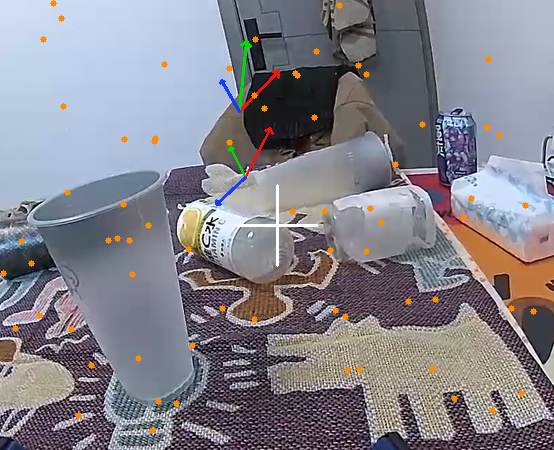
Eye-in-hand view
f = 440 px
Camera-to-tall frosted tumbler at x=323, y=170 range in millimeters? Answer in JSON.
{"answer_mm": 601}

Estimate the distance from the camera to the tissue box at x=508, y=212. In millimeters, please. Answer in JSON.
{"answer_mm": 420}

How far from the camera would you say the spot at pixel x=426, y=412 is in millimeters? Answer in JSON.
{"answer_mm": 245}

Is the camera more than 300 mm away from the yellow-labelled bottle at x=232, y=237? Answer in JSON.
{"answer": true}

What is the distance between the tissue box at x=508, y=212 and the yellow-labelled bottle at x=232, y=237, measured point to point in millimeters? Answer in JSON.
{"answer_mm": 292}

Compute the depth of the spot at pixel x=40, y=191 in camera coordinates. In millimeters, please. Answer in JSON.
{"answer_mm": 1991}

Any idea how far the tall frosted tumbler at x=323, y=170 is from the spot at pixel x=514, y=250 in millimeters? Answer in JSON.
{"answer_mm": 280}

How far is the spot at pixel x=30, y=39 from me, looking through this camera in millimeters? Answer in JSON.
{"answer_mm": 1706}

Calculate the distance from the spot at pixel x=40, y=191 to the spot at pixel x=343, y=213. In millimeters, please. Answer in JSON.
{"answer_mm": 2022}

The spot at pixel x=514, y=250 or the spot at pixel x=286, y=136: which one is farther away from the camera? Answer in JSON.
{"answer": "spot at pixel x=286, y=136"}

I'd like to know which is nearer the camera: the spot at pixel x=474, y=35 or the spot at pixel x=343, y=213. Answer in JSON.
{"answer": "spot at pixel x=343, y=213"}

